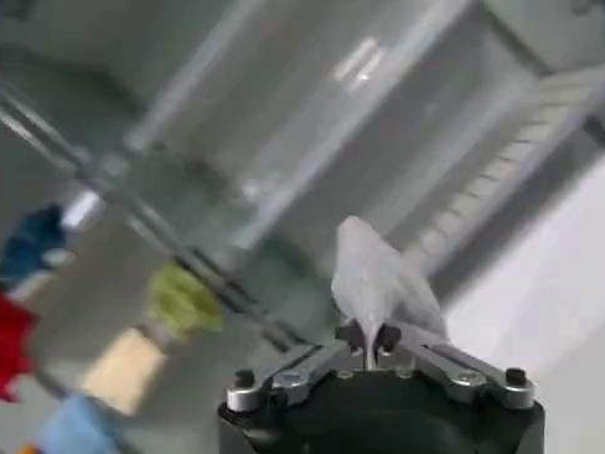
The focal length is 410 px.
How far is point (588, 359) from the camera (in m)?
0.371
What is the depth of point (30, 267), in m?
1.076
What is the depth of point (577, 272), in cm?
46.0
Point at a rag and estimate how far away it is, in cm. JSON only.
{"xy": [182, 298], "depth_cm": 98.3}
